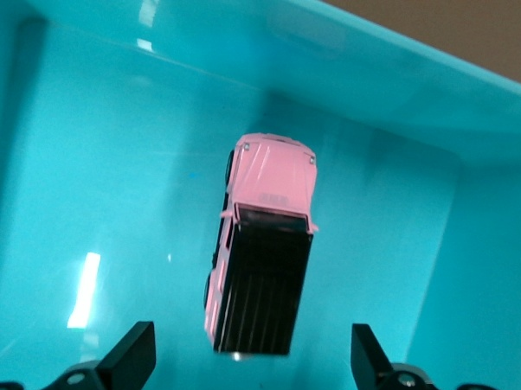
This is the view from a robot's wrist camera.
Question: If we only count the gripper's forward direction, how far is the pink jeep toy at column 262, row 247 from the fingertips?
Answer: 1.3 centimetres

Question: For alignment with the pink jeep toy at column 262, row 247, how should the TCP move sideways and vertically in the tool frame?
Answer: right: 0.3 centimetres; up: 3.9 centimetres

